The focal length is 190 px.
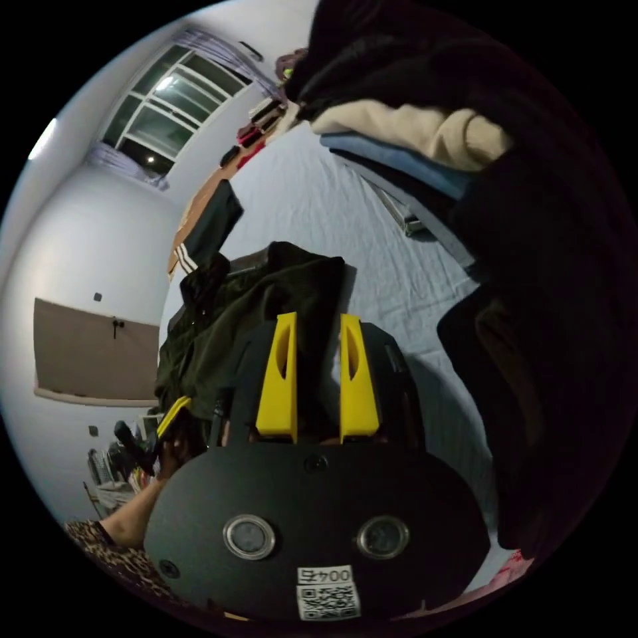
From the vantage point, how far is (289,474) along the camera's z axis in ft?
0.138

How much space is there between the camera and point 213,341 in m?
0.304

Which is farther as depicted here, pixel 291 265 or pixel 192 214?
pixel 192 214

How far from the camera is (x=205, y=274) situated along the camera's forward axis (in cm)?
35.1

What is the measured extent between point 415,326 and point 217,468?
178 mm

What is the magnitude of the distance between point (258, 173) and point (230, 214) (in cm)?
16.1

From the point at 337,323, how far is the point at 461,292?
13.4cm

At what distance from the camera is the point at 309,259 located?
0.216 metres

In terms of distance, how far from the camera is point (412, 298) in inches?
6.67

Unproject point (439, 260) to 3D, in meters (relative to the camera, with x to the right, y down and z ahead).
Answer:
(0.121, -0.065, 0.159)

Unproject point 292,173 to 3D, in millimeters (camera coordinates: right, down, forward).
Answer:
(-61, -318, 312)

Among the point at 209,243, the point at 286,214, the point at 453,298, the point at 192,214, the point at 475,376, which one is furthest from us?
the point at 192,214

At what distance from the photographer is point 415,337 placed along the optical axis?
0.163m

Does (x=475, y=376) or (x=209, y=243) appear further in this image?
(x=209, y=243)

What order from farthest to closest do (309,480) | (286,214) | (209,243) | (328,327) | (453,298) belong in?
(209,243) → (286,214) → (328,327) → (453,298) → (309,480)

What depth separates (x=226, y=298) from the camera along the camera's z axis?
0.309 meters

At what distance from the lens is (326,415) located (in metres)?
0.189

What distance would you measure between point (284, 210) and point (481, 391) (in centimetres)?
36.7

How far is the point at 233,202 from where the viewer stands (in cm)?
38.1

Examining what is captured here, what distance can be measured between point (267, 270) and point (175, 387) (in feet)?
1.469

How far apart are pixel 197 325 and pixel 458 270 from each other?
458 millimetres

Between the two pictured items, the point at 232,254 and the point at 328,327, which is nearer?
the point at 328,327

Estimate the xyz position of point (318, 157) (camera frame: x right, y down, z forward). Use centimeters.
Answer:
(-0.6, -33.6, 28.4)
